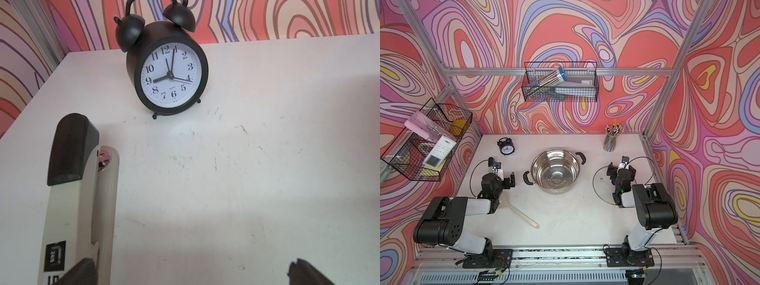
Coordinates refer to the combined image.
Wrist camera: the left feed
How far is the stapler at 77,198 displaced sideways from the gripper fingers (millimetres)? 83 millimetres left
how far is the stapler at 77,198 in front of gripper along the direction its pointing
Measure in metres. 0.055 metres
